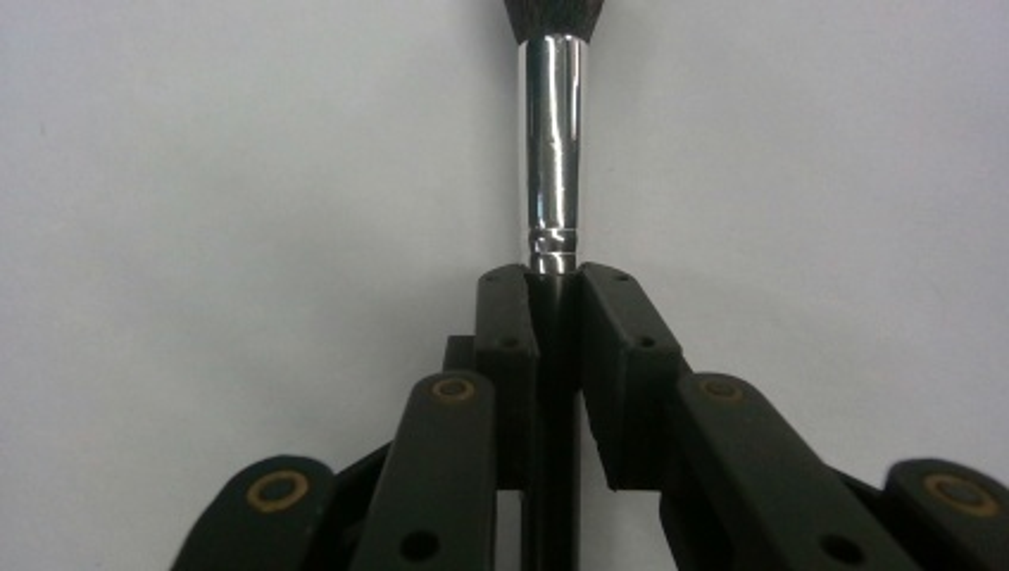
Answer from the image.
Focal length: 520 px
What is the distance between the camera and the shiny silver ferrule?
Approx. 3.6 inches
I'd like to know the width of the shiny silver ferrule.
Approx. 0.4 inches
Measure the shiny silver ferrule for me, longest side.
Approx. 1.6 inches
